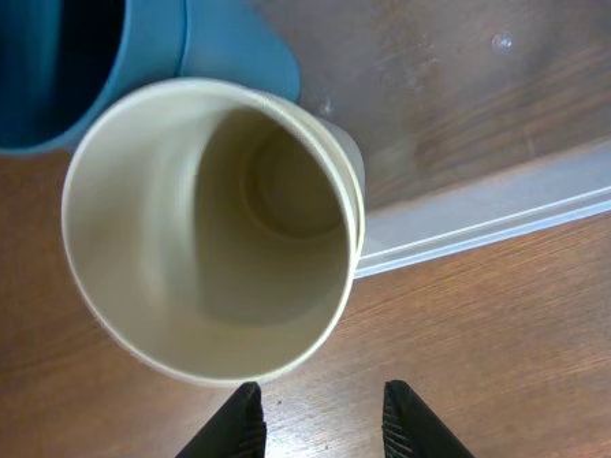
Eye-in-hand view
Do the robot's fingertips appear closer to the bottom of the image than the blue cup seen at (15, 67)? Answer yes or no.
Yes.
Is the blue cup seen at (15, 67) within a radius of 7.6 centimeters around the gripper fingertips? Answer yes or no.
No.
